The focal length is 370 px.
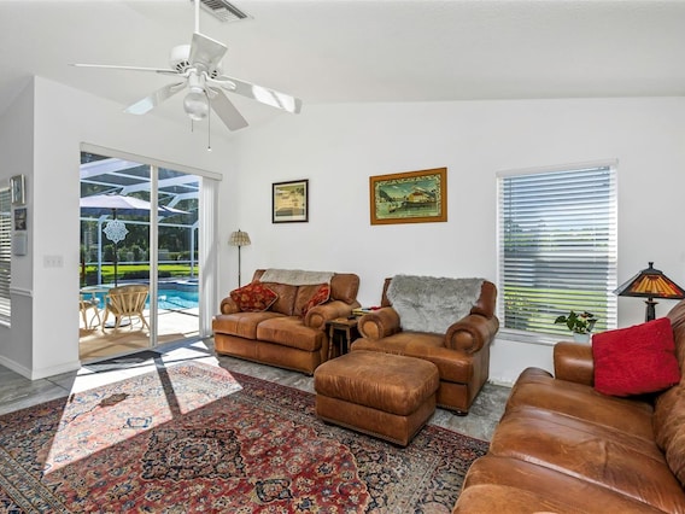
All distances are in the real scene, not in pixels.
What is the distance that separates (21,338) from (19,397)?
2.83 ft

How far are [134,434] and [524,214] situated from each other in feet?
12.0

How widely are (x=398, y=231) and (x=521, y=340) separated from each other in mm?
1658

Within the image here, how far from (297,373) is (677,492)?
298 centimetres

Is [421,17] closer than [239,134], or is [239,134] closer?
[421,17]

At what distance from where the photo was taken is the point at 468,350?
283cm

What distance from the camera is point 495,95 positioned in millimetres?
3384

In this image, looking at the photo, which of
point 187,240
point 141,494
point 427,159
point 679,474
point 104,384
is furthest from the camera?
point 187,240

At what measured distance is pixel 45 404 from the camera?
113 inches

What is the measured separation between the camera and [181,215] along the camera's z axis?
4.89m

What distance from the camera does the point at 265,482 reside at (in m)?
1.97

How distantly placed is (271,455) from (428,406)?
43.6 inches

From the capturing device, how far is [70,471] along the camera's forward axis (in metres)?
2.04

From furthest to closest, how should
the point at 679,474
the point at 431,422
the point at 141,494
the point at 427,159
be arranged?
the point at 427,159
the point at 431,422
the point at 141,494
the point at 679,474

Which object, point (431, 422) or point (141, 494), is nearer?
point (141, 494)

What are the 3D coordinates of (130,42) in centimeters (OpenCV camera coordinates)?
(-183, -185, 314)

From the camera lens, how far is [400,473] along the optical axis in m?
2.06

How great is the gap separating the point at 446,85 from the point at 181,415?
348 centimetres

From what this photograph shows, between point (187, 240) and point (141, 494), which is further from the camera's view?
point (187, 240)

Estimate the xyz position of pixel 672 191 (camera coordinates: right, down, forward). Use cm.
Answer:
(261, -52, 292)

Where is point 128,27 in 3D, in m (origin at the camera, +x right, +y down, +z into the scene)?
(-1.74, -1.87, 2.95)

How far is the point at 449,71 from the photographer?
2.92 meters

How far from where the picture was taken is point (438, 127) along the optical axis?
3.86 metres
